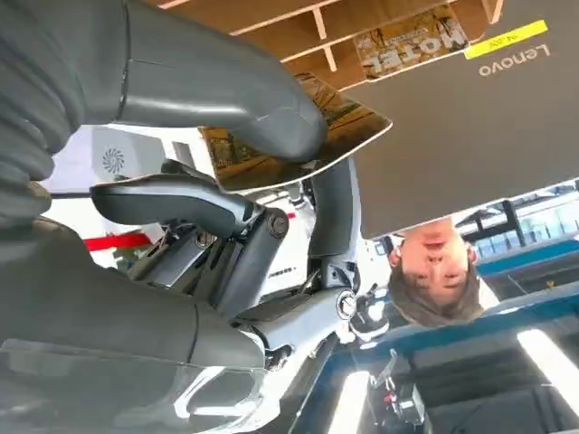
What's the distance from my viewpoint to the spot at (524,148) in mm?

Approx. 325 millimetres.

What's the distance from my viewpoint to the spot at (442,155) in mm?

Approx. 343 millimetres.

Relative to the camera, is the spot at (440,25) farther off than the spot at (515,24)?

No.

